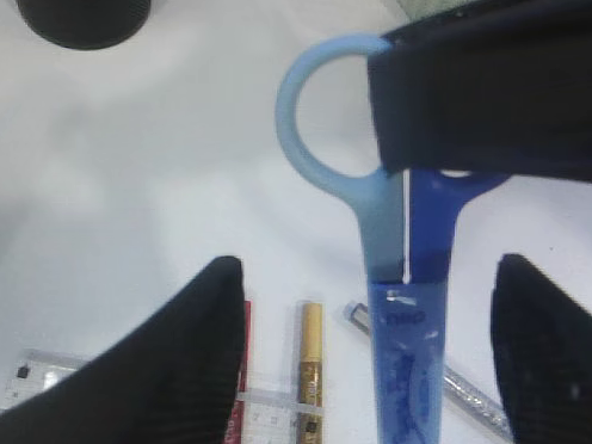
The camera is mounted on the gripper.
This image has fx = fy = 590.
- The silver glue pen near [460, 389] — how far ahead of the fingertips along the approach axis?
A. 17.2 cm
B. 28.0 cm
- A. 17.2 cm
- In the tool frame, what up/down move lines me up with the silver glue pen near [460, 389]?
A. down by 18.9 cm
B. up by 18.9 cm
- A. down by 18.9 cm
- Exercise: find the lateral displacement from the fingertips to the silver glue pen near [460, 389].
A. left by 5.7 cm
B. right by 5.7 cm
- B. right by 5.7 cm
